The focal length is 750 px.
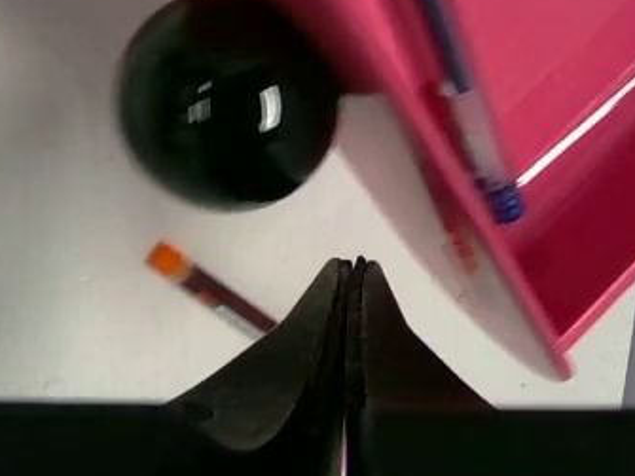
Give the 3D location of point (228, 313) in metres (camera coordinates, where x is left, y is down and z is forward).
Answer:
(0.031, 0.027, 0.269)

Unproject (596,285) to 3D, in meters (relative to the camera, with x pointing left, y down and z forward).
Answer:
(-0.058, 0.010, 0.151)

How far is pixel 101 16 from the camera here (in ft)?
0.70

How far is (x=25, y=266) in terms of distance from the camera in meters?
0.22

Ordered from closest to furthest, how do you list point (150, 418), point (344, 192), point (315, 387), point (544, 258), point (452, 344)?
1. point (150, 418)
2. point (315, 387)
3. point (544, 258)
4. point (344, 192)
5. point (452, 344)

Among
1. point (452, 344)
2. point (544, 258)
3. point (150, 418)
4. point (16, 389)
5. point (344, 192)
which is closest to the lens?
point (150, 418)

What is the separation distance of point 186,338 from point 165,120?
0.18 m

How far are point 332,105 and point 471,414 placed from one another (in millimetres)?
77

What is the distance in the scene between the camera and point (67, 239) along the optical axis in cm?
22.9

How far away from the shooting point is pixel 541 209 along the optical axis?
168mm

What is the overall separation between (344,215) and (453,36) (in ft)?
0.52

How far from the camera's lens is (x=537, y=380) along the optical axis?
42.1 centimetres

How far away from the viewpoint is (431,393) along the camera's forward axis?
0.08m

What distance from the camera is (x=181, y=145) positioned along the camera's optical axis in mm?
96

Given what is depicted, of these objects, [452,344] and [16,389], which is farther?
[452,344]

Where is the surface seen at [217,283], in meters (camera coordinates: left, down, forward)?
(0.034, 0.015, 0.262)

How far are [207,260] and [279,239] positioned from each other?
3.0 centimetres

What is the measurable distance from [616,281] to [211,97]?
0.10 meters

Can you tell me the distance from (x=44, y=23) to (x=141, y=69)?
12.6cm

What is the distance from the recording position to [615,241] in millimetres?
154

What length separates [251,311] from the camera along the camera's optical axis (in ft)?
0.90
